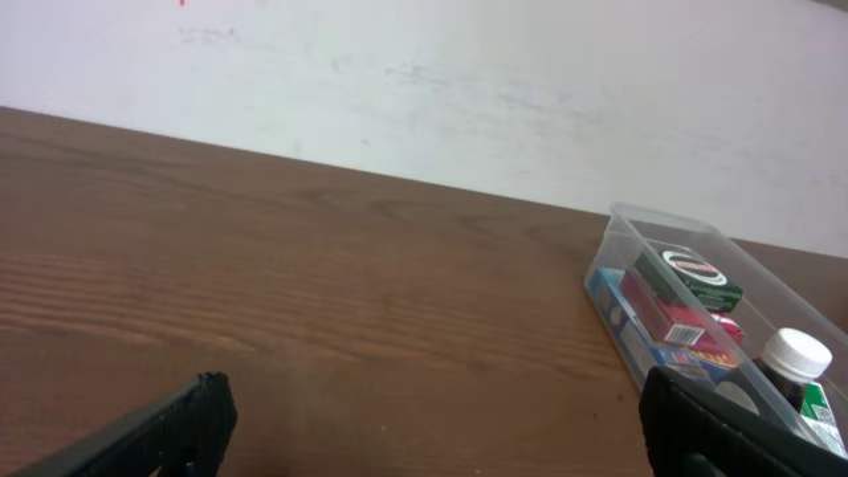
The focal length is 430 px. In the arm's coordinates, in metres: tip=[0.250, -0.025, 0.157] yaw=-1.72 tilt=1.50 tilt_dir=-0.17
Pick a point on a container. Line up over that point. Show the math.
Container: at (637, 244)
Spot straight below the gripper: below the picture
Error right in the picture: about 0.226 m
Error up in the picture: about 0.280 m
Picture right, in the arm's axes = (cos(yaw), sin(yaw)) = (cos(-1.72), sin(-1.72)) = (-0.149, -0.989)
Picture up, in the arm's axes = (-sin(yaw), cos(yaw)) = (0.989, -0.149)
Move = error right * picture right + error up * picture up = 0.226 * (-0.149, -0.989) + 0.280 * (0.989, -0.149) = (0.243, -0.265) m
Target = tip + move = (0.250, -0.025) + (0.243, -0.265) = (0.493, -0.290) m
Distance to move = sqrt(0.243^2 + (-0.265)^2) = 0.360 m
Lined up before the move (within 0.02 m)? 0.360 >= 0.02, so no
